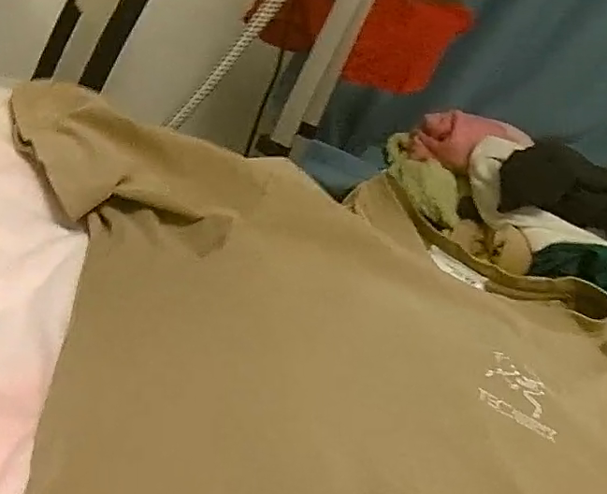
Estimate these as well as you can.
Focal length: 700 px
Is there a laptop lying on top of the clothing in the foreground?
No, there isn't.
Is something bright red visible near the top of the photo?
Yes, there is.
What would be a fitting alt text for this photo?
A tan T-shirt with a small pale logo lies spread out in front of a pile of assorted fabric items.
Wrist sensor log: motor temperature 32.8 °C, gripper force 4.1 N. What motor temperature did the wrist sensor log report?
32.8 °C
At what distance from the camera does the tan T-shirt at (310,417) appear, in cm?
32.4
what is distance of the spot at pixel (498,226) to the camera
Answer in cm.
116.8
